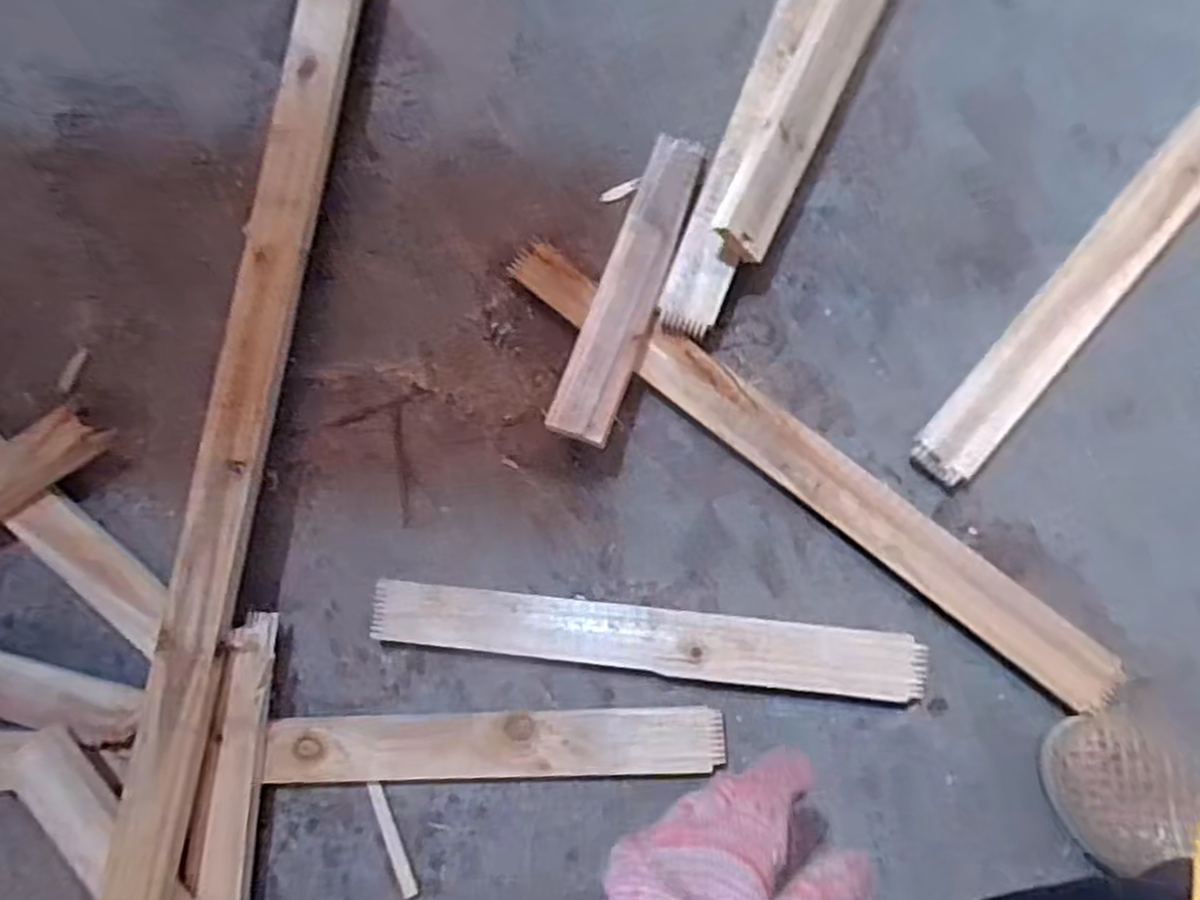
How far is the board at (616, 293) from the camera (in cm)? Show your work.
Edge pixels: (691, 141), (572, 439)
Actual size ≈ 21.9 cm
Size in pixels = √((691 - 572)² + (439 - 141)²) = 321 px
Focal length ≈ 770 px
Distance from the camera = focal length · actual size / size in pixels = 770 · 21.9 / 321 = 52.5 cm
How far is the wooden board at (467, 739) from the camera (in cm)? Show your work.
Edge pixels: (264, 751), (726, 739)
Actual size ≈ 30.5 cm
Size in pixels = √((726 - 264)² + (751 - 739)²) = 462 px
Distance from the camera = focal length · actual size / size in pixels = 770 · 30.5 / 462 = 50.8 cm
